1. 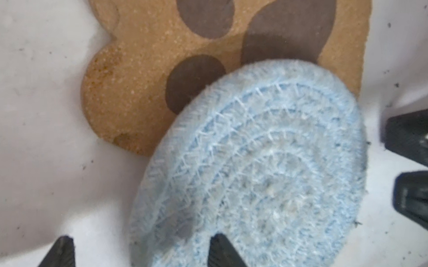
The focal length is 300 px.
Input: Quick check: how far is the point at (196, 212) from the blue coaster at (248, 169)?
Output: Best guess: 0.9 inches.
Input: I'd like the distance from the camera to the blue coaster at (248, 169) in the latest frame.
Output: Maybe 4.5 inches.
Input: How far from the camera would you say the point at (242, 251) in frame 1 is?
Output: Looks like 5.0 inches.
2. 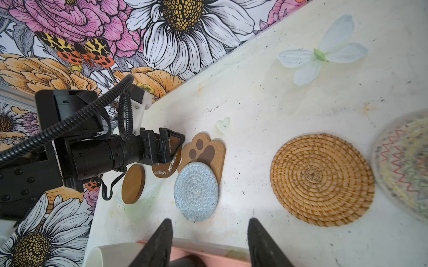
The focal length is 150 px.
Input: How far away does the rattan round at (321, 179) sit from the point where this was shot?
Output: Close to 7.4 inches.
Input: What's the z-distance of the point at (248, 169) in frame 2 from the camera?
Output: Estimated at 9.9 inches.
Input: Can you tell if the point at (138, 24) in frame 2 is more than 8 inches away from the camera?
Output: yes
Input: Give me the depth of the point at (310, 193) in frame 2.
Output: 7.5 inches from the camera.
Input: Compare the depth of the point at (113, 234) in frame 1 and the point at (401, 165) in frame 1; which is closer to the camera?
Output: It looks like the point at (113, 234) in frame 1 is nearer.
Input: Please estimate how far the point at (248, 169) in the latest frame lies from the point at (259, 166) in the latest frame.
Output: Somewhere around 0.8 inches.
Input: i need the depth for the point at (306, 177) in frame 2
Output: Roughly 7.8 inches.
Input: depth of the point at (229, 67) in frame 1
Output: Approximately 4.4 inches.
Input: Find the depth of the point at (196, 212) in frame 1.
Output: About 4.3 inches from the camera.
